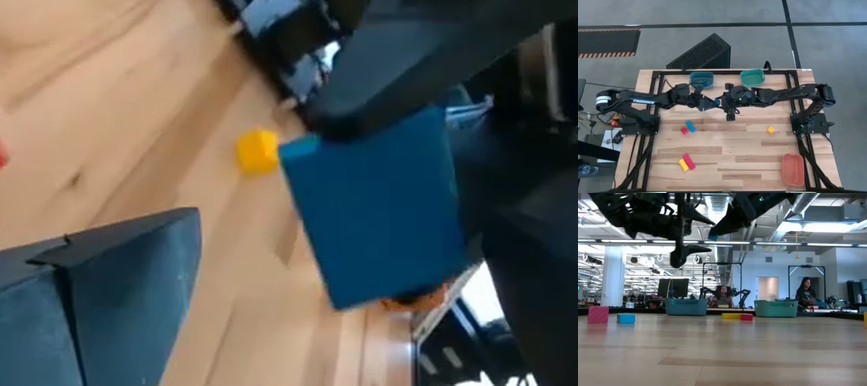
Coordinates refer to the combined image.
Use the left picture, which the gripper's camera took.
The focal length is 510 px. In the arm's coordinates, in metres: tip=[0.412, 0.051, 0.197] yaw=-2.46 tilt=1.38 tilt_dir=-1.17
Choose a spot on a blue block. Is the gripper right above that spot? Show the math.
Blue block: at (378, 204)
Spot straight below the gripper: (343, 232)
Offset right in the picture ≈ -0.005 m (measured in the arm's xy plane; from this camera angle, the point appears right of the landing spot)
Offset up in the picture ≈ -0.003 m
Picture right, in the arm's axes = (cos(yaw), sin(yaw)) = (cos(-2.46), sin(-2.46)) = (-0.777, -0.630)
Picture up, in the arm's axes = (-sin(yaw), cos(yaw)) = (0.630, -0.777)
Move = offset right × picture right + offset up × picture up = -0.005 × (-0.777, -0.630) + (-0.003) × (0.630, -0.777) = (0.002, 0.005) m
Goal = tip + move = (0.412, 0.051) + (0.002, 0.005) = (0.414, 0.056) m
Distance to move = √(0.002² + 0.005²) = 0.005 m
Lined up (within 0.02 m)? 0.005 < 0.02, so yes
